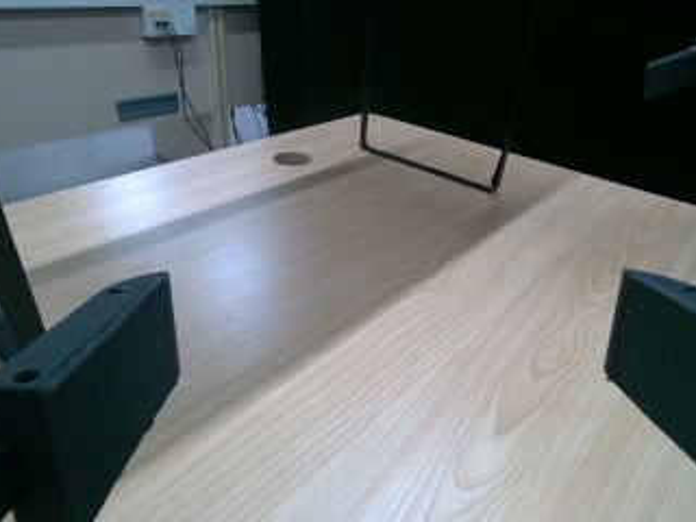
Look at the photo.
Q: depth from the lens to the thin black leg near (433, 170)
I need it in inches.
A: 27.8 in
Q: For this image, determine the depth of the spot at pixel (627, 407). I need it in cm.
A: 32.6 cm
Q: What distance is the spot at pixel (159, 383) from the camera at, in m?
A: 0.087 m
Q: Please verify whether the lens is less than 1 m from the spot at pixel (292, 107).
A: no
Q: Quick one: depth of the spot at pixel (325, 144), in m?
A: 0.793 m
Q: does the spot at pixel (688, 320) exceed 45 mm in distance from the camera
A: yes
